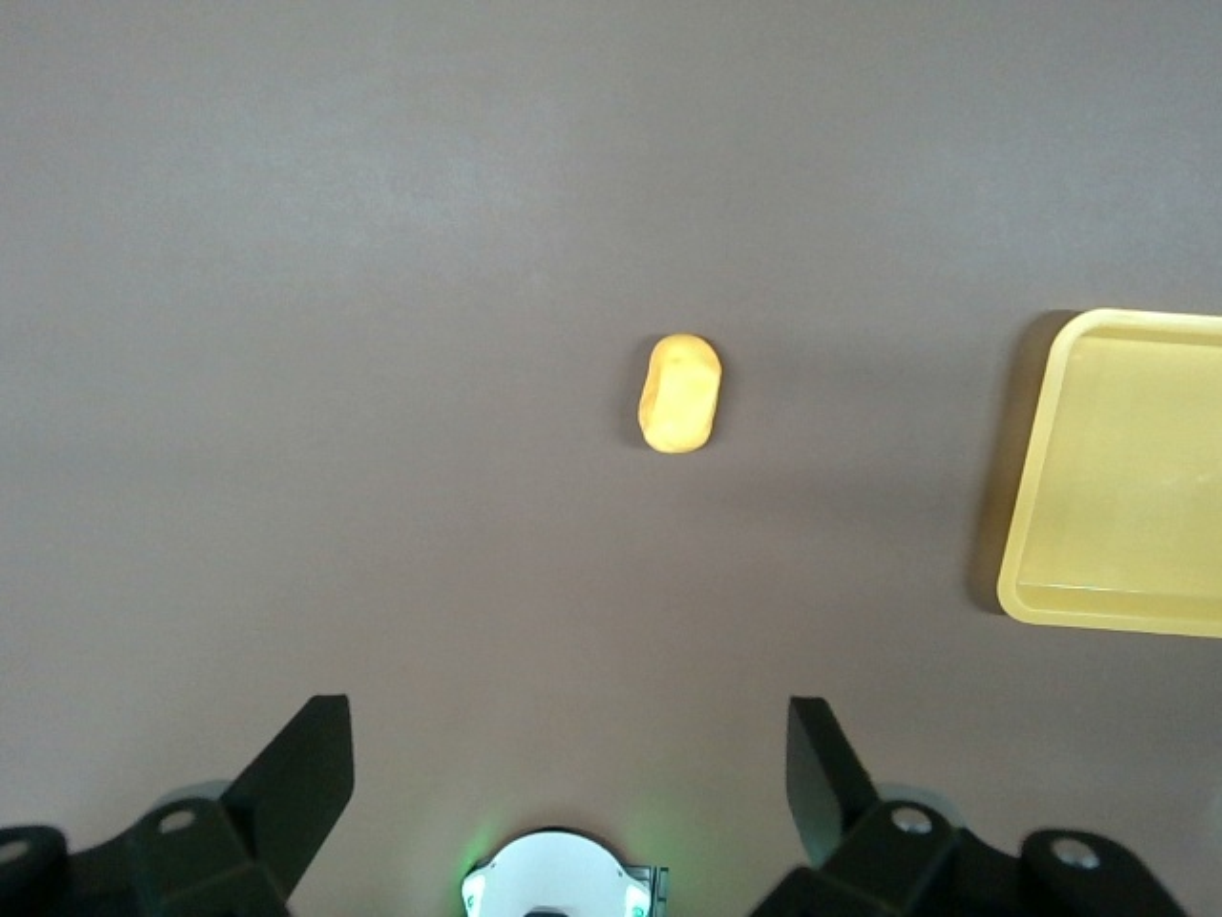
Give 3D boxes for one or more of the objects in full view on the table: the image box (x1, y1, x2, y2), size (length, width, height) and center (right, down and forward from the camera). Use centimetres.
yellow soap bar: [638, 334, 722, 455]; [8.8, 5.5, 4.0]; [5.3, -5.2, 57.7] cm

